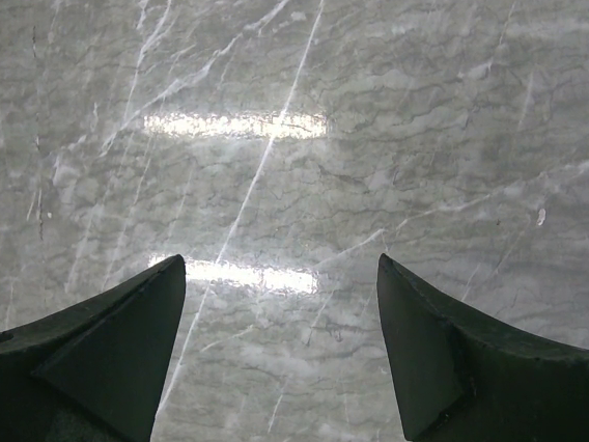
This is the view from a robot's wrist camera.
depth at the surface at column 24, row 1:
0.287 m
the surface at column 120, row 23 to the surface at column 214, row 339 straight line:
0.222 m
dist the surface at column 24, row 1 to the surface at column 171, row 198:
0.181 m
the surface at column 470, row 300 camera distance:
0.230 m
